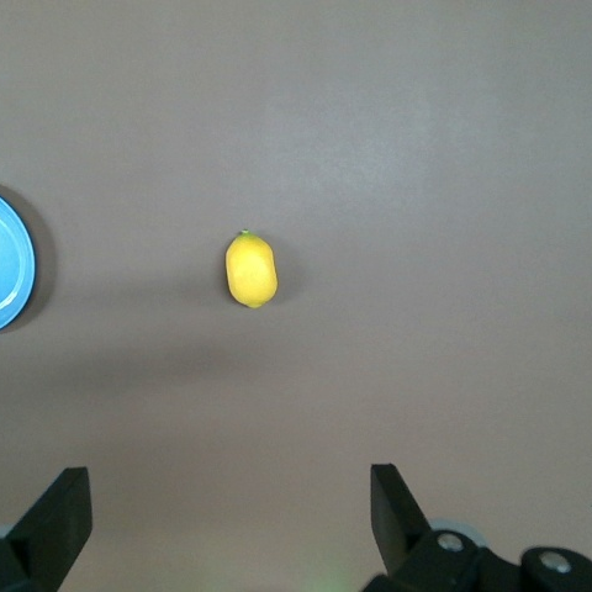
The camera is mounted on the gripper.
Is the gripper going to be short of the lemon even after moving 10 inches in the direction it points? Return JSON.
Answer: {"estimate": true}
For the tool to point directly at the lemon, does it move up or down in the camera picture? Return JSON.
Answer: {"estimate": "up"}
